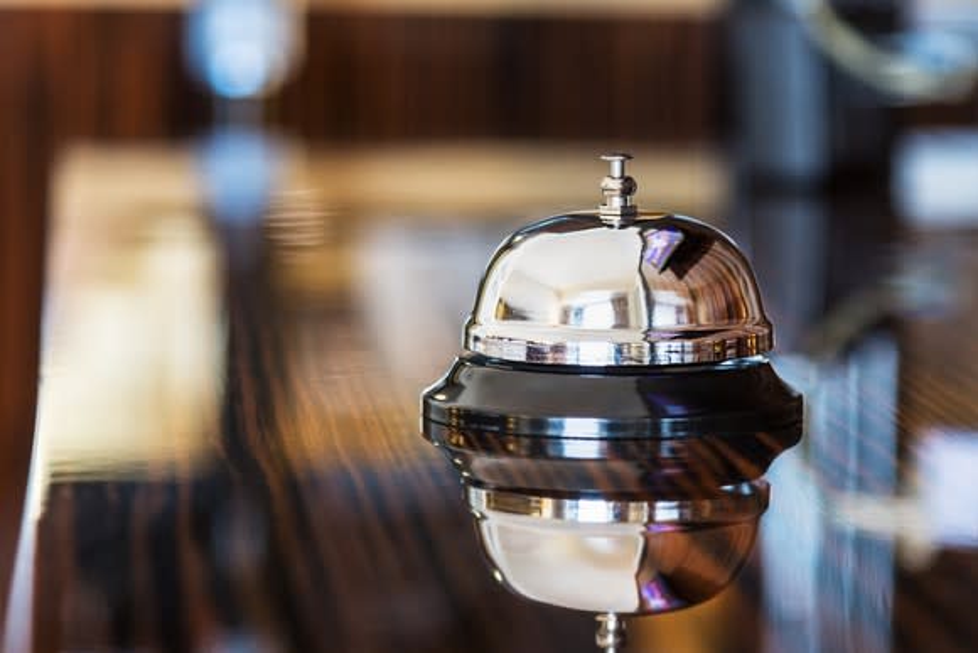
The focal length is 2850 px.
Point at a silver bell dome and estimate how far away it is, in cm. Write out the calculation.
Location: (617, 289)
Edge pixels: (479, 289), (756, 289)
Size in the image = 756 − 479 = 277 px
Physical size ≈ 6.2 cm
Depth = focal length × physical size ÷ size in the image = 2850 × 6.2 ÷ 277 = 63.8 cm
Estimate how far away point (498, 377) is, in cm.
64.3
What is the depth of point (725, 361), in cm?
64.3
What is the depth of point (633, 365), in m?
0.627
